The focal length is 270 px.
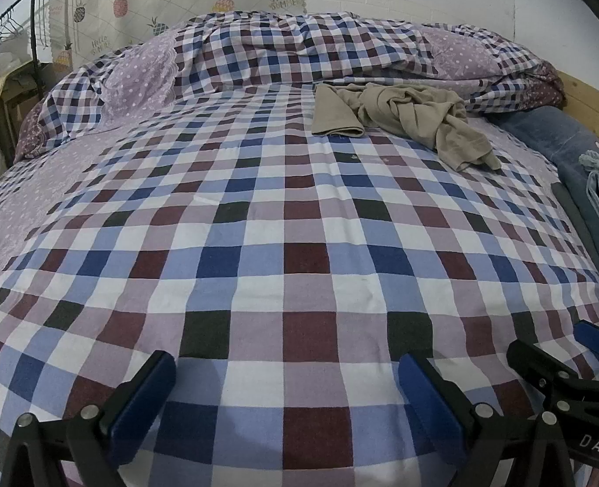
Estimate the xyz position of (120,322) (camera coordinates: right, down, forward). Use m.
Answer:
(-0.095, 0.039, 0.115)

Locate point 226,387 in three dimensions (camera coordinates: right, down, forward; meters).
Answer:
(-0.029, 0.058, 0.095)

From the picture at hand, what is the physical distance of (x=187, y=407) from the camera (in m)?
0.09

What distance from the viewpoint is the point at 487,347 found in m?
0.11

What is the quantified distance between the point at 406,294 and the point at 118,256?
0.18m

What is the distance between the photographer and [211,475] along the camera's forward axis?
0.07 meters

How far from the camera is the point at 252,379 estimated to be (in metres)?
0.10

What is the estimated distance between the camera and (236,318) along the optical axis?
0.12 m

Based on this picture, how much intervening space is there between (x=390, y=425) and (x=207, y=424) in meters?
0.07

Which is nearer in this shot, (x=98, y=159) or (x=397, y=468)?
(x=397, y=468)

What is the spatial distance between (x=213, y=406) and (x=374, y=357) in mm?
71

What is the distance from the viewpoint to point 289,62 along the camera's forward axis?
54.6cm

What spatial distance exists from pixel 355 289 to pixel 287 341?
0.148 ft

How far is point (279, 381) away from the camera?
0.10 m

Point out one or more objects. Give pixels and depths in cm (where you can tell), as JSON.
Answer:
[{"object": "crumpled beige garment", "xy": [413, 113], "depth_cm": 28.8}, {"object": "checked bed sheet", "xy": [273, 245], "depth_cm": 15.9}, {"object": "clothes rack", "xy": [33, 27]}, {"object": "bunched checked duvet", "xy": [334, 48], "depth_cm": 51.9}]

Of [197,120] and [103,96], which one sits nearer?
[197,120]

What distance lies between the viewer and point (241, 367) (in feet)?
0.34
